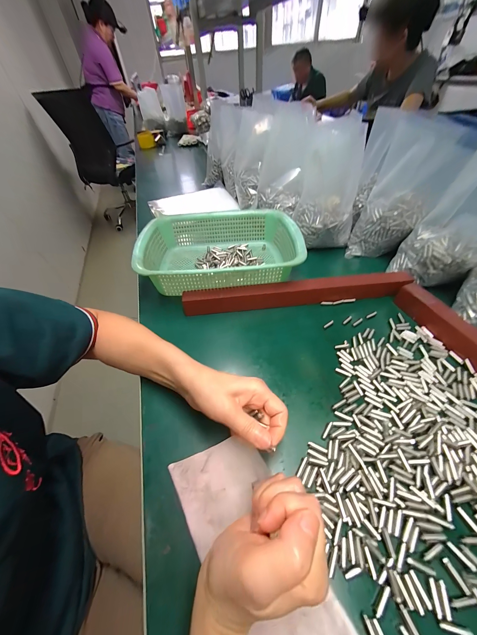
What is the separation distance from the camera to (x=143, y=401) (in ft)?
0.94

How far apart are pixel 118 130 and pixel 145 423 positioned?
9.296 feet

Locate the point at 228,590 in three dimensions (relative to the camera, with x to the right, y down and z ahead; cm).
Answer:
(-0.6, 15.6, 12.8)

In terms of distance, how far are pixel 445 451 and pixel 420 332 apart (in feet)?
0.57

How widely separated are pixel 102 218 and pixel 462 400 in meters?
2.85

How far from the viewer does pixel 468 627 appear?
168 mm

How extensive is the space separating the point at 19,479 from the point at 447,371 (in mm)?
491

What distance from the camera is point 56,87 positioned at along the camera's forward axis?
1485mm

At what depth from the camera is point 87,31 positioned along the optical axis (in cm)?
157.3

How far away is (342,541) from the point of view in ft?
0.66

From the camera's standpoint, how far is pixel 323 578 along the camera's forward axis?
131 millimetres

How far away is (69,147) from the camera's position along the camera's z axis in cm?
168.4

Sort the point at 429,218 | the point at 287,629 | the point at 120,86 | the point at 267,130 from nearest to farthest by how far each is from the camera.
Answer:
the point at 287,629 < the point at 429,218 < the point at 267,130 < the point at 120,86

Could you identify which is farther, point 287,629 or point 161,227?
point 161,227

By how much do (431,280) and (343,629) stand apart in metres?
0.46

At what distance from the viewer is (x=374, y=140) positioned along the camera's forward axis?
1.570 ft

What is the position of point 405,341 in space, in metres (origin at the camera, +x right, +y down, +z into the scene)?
(0.256, 0.037, 0.346)

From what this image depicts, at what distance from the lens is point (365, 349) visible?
13.25 inches

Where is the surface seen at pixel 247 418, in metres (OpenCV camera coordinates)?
(0.009, 0.096, 0.214)

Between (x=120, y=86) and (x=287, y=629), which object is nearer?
(x=287, y=629)

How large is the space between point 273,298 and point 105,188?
91.24 inches

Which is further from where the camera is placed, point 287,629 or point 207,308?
point 207,308

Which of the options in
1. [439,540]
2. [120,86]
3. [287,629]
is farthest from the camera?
[120,86]
